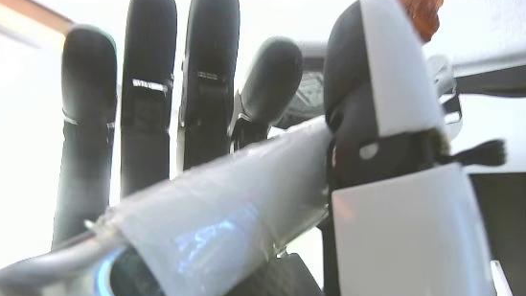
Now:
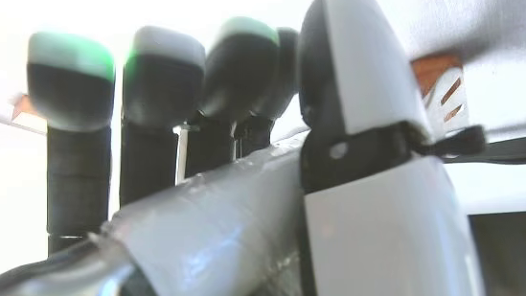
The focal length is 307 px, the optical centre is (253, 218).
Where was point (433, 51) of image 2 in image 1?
out of view
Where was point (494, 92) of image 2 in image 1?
[496, 6]
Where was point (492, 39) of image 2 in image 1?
out of view
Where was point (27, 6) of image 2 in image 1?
out of view
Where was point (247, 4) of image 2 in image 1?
out of view
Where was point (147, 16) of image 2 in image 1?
out of view
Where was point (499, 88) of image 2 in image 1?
[501, 1]
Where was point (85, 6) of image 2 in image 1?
out of view
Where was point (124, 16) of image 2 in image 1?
out of view
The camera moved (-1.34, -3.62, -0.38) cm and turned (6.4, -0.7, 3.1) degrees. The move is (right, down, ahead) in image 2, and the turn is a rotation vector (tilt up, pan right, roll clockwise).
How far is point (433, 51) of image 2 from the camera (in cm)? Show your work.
In image 1: out of view, so can't triangulate
Depth by eye ≈ 16.5 cm
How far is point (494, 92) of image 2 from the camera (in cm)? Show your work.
In image 1: (496, 6)
Lens distortion: too large to triangulate
Depth by eye ≈ 19.4 cm
